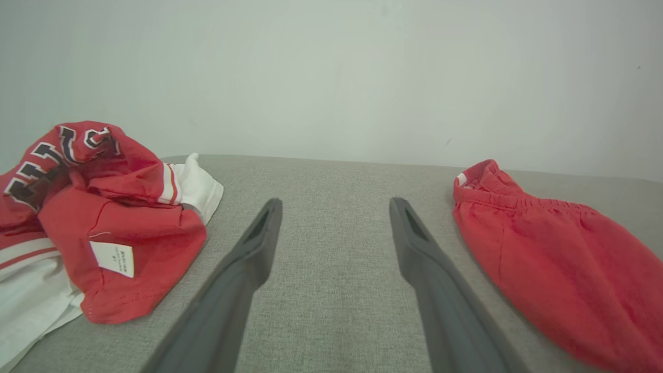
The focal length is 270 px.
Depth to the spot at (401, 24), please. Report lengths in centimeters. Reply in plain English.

Close to 51.5 cm.

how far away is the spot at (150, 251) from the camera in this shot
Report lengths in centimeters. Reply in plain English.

Depth: 21.5 cm.

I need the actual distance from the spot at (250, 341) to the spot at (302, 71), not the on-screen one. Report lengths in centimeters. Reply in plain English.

About 51.2 cm.

